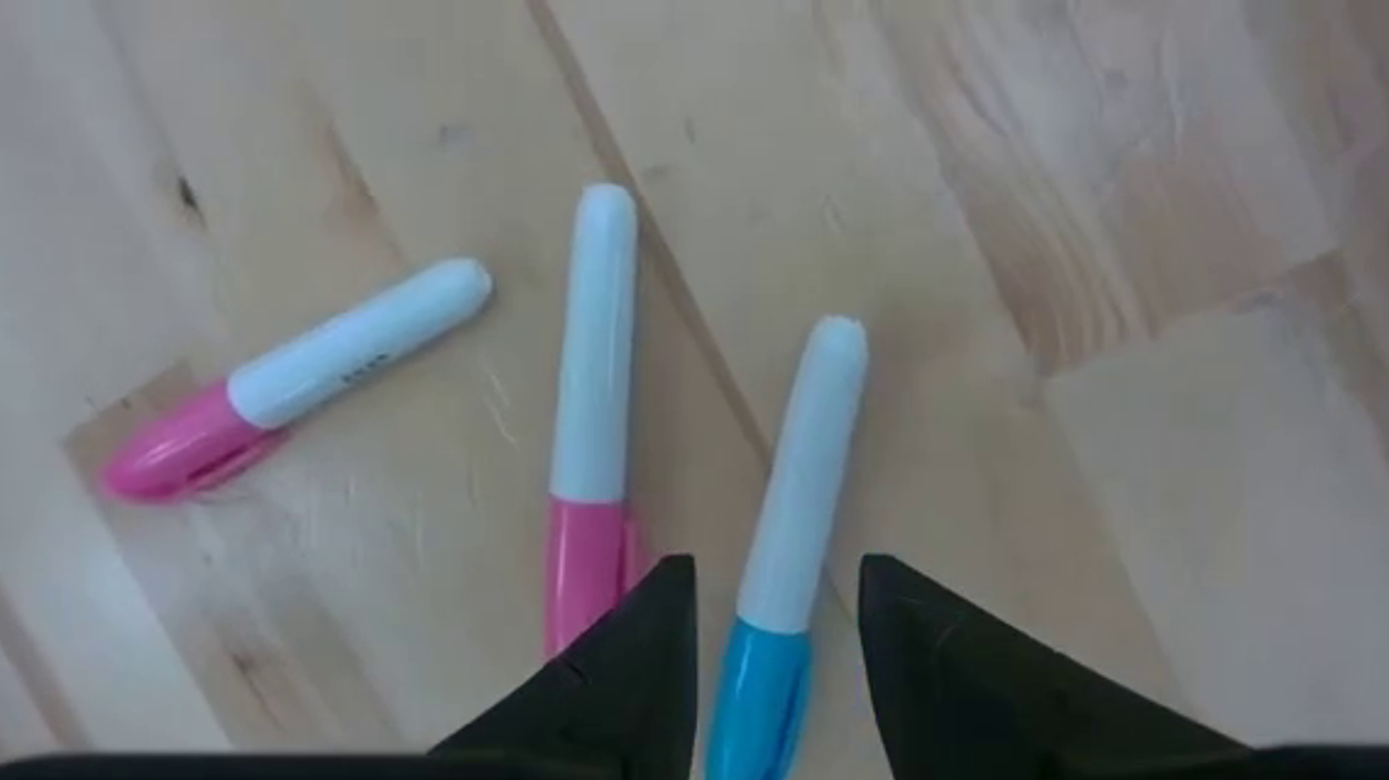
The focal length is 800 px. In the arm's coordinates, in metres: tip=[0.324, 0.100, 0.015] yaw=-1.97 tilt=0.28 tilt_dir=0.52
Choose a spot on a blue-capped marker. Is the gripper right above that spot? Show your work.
Blue-capped marker: at (761, 700)
Spot straight below the gripper: (795, 535)
Error right in the image ≈ -0.004 m
Error up in the image ≈ -0.028 m
Image right, in the arm's axes = (cos(yaw), sin(yaw)) = (cos(-1.97), sin(-1.97)) = (-0.389, -0.921)
Image up, in the arm's axes = (-sin(yaw), cos(yaw)) = (0.921, -0.389)
Move = error right × image right + error up × image up = -0.004 × (-0.389, -0.921) + (-0.028) × (0.921, -0.389) = (-0.024, 0.015) m
New position = tip + move = (0.324, 0.100) + (-0.024, 0.015) = (0.300, 0.115) m
Length of the move = √((-0.024)² + 0.015²) = 0.028 m
Lined up (within 0.02 m)? 0.028 ≥ 0.02, so no
